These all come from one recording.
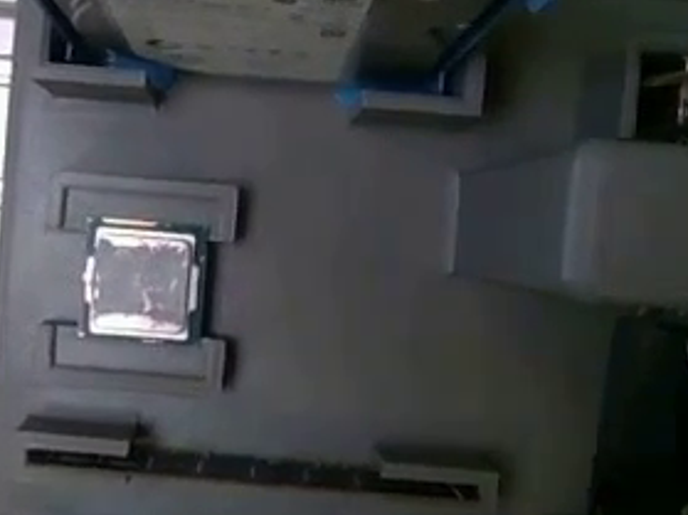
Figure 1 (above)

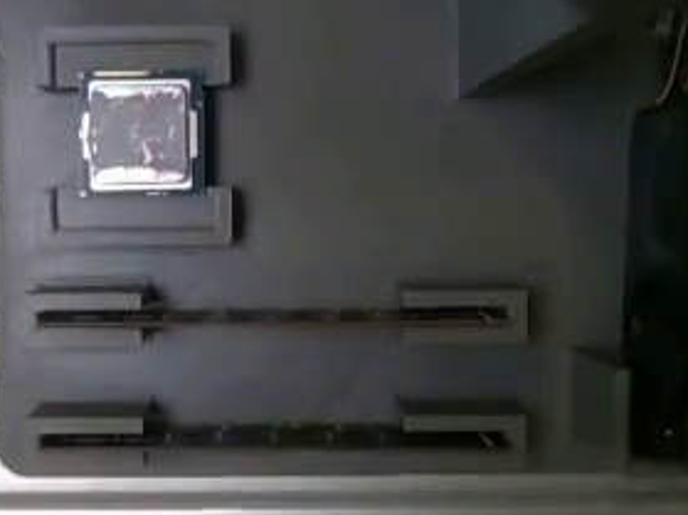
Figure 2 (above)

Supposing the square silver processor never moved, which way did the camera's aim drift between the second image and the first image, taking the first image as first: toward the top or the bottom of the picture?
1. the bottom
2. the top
1
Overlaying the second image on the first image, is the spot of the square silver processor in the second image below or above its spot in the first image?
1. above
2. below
1
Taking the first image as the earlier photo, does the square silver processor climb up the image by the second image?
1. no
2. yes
2
